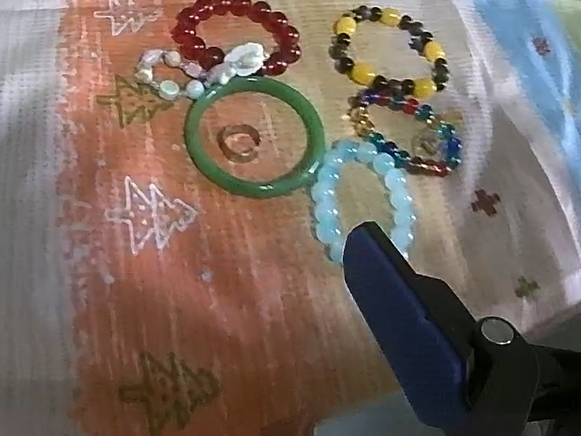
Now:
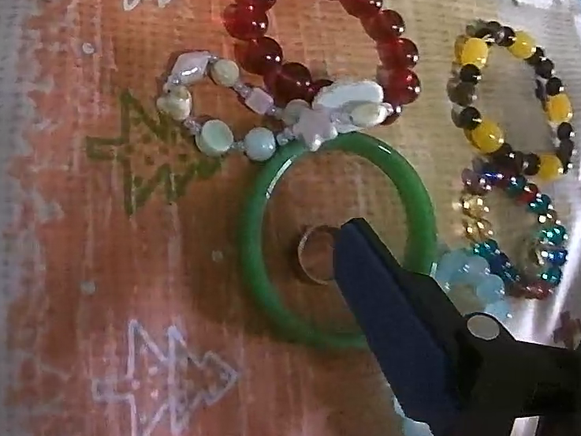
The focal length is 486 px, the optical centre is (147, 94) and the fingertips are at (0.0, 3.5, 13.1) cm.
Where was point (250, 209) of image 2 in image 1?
[192, 122]
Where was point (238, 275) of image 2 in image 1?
[190, 157]
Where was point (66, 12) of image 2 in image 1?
[80, 39]
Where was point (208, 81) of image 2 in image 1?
[162, 63]
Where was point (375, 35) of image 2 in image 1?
[269, 28]
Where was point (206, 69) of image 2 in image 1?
[161, 57]
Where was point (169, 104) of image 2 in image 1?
[140, 74]
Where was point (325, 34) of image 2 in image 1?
[237, 34]
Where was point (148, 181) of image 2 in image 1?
[132, 113]
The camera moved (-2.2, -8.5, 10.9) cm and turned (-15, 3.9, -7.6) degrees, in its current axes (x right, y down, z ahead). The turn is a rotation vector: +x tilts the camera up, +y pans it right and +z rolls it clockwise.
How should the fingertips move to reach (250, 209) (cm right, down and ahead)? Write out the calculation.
Same point in image 1: (192, 122)
Lens distortion: small
Without the rotation = (192, 122) rotated by (15, -3.9, 7.6) degrees = (164, -3)
Shift in y = -3 - 209 = -212 px
Pixels from centre = -3 - 94 = -97 px
Depth = (focal length × move down - pixels from centre × move ahead) / shift = (486 × (-8.5) - (-97) × 10.9) / (-212) = (-4131 - (-1057.3)) / (-212) = -3073.7 / (-212) = 14.5 cm
Right of the camera ≈ 3.2 cm
Down from the camera ≈ 3.6 cm
From the fingertips = (right, down, depth) - fingertips = (3.2, 3.6, 14.5) - (0.0, 3.5, 13.1) = (3.2, 0.1, 1.4) cm
Between the fingers? maybe
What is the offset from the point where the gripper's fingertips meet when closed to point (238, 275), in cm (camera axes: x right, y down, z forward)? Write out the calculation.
Same point in image 1: (190, 157)
Lens distortion: significant, but it mostly cancels in the depth
Without the rotation = (190, 157) rotated by (15, -3.9, 7.6) degrees = (156, 32)
Shift in y = 32 - 275 = -243 px
Pixels from centre = 32 - 94 = -62 px
Depth = (focal length × move down - pixels from centre × move ahead) / shift = (486 × (-8.5) - (-62) × 10.9) / (-243) = (-4131 - (-675.8)) / (-243) = -3455.2 / (-243) = 14.2 cm
Right of the camera ≈ 2.8 cm
Down from the camera ≈ 5.6 cm
From the fingertips = (right, down, depth) - fingertips = (2.8, 5.6, 14.2) - (0.0, 3.5, 13.1) = (2.8, 2.1, 1.1) cm
Between the fingers? no
